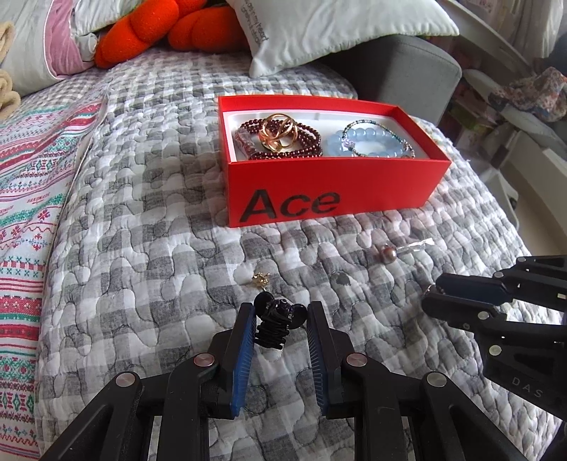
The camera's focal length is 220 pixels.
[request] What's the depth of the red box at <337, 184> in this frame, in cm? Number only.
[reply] 17.2
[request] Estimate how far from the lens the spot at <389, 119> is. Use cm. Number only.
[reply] 23.2
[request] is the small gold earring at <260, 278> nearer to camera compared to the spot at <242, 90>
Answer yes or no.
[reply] Yes.
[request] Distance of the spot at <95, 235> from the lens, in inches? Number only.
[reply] 6.2
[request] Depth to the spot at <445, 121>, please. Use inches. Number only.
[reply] 46.1
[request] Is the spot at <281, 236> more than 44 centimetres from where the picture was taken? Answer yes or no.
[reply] No.
